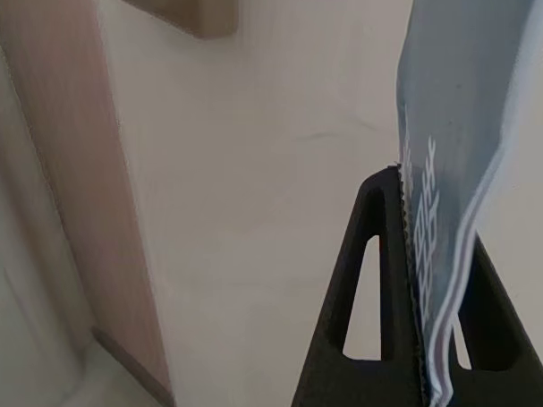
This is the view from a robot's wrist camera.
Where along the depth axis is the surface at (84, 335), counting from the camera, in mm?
Approx. 998 millimetres.
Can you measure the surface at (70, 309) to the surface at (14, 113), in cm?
Approx. 35.6 centimetres.
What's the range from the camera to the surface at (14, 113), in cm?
Approx. 68.5 centimetres.
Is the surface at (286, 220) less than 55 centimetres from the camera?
Yes.
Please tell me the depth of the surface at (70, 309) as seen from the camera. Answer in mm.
Approx. 923 millimetres.
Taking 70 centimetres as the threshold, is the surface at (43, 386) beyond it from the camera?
Yes.
